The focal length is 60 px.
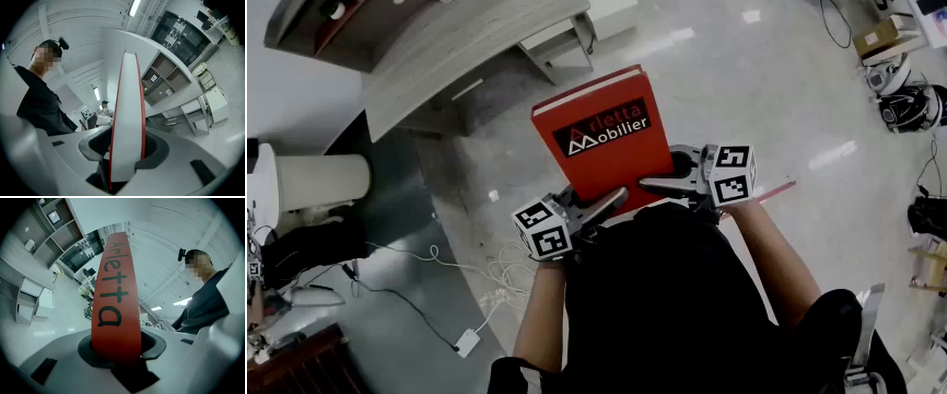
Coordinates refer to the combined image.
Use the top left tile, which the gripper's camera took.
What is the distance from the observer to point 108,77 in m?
2.15

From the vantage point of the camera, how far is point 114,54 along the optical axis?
1.27m

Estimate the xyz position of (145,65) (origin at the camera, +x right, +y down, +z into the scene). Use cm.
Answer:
(39.6, -59.6, 93.8)

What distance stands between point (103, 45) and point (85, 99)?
8.379 feet

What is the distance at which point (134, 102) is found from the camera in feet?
0.32

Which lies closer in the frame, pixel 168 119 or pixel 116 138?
pixel 116 138

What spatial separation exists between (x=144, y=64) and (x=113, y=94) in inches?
80.79

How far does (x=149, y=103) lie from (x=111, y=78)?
1.54 meters

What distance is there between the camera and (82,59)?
1.31 meters

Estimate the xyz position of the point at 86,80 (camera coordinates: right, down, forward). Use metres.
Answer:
(-1.491, -0.726, 2.085)

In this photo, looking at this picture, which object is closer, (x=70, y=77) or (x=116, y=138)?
(x=116, y=138)

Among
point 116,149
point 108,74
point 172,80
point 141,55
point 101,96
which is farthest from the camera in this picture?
point 101,96

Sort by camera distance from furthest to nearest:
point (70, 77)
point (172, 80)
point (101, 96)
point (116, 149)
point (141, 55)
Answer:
point (101, 96), point (70, 77), point (141, 55), point (172, 80), point (116, 149)

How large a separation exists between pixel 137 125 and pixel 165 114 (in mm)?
1376

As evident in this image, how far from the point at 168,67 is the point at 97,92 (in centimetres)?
271.9

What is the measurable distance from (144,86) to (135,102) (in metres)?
1.14

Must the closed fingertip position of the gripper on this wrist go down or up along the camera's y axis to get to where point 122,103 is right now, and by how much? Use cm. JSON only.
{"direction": "up", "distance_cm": 4.4}

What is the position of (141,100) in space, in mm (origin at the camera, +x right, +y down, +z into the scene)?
(31, 5, 99)

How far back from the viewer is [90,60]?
150.3cm

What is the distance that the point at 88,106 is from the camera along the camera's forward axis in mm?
3296

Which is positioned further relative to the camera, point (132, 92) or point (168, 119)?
point (168, 119)

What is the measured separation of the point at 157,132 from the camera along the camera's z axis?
0.245 ft

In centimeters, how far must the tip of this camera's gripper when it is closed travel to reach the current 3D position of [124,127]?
3.1

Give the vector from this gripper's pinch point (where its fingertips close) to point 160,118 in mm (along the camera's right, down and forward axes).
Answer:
(830, 405, 1014)

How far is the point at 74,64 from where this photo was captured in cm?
121.2

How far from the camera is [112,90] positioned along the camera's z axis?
2586 millimetres

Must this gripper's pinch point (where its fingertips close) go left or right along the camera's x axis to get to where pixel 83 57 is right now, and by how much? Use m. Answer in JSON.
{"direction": "left", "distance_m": 1.158}
